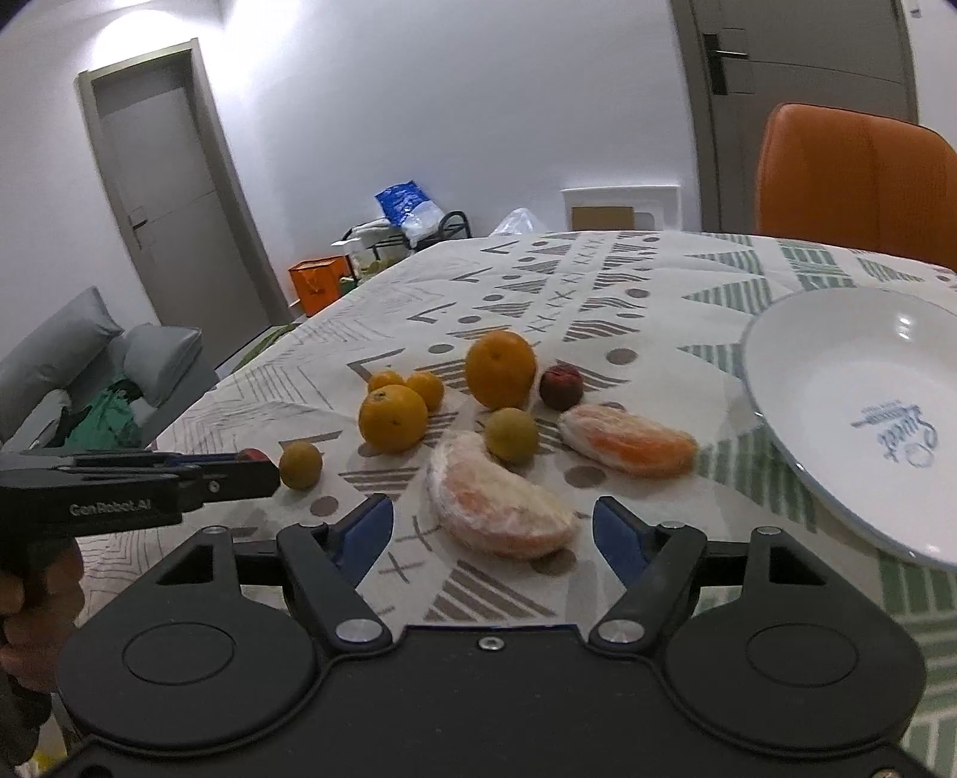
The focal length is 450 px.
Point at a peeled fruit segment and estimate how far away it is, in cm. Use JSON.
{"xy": [500, 514], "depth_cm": 17.2}
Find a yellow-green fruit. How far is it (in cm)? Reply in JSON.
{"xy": [509, 430], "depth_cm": 21.1}
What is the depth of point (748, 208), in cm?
130.4
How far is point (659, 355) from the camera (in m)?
0.256
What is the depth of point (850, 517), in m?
0.108
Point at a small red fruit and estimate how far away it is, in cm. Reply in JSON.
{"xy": [563, 385], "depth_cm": 23.7}
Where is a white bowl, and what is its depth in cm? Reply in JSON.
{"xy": [849, 374], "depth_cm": 19.5}
